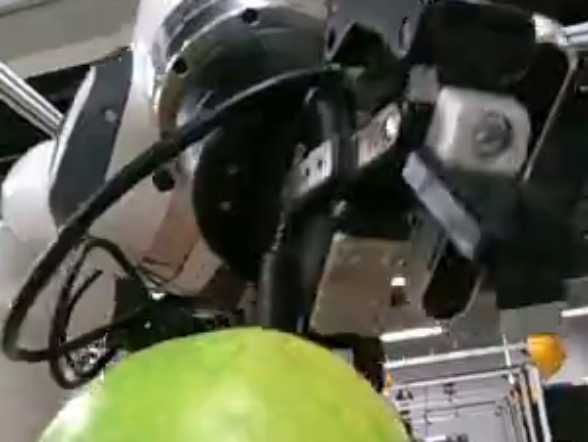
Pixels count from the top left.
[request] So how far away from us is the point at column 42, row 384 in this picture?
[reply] Somewhere near 43.7 cm.
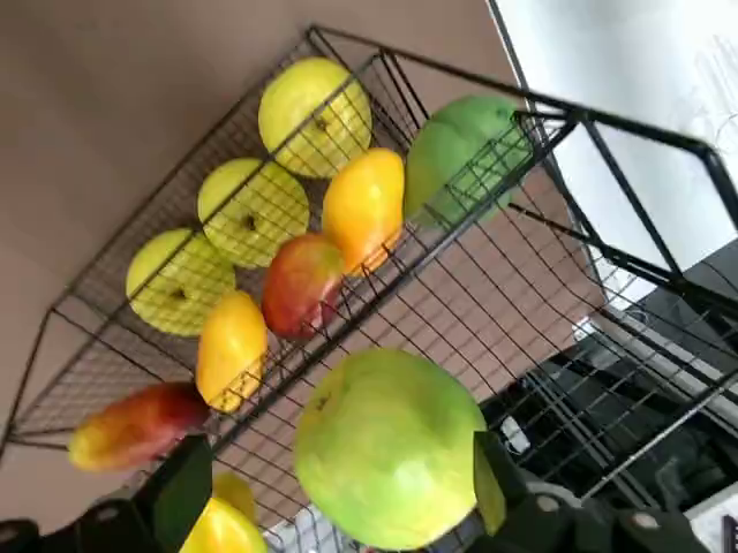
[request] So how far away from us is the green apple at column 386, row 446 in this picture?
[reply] Somewhere near 17.5 cm.
